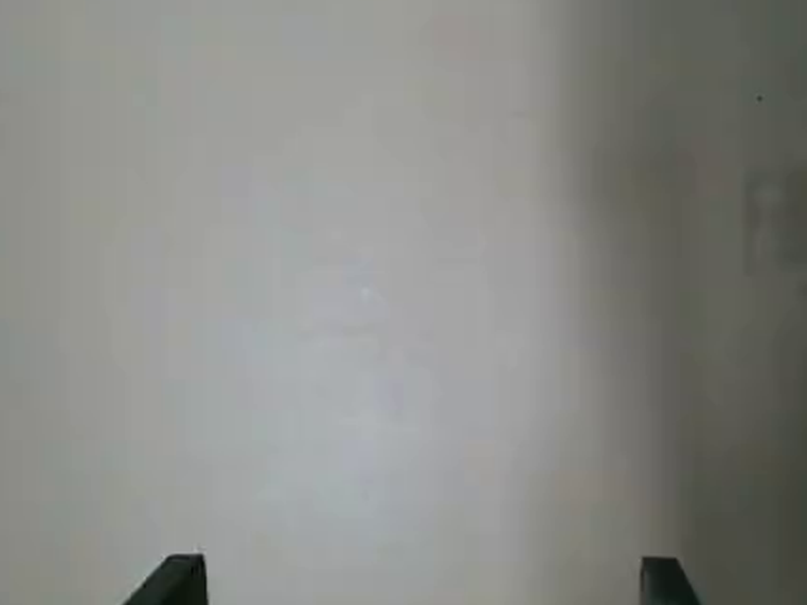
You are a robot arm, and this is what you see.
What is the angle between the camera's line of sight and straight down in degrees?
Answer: 11
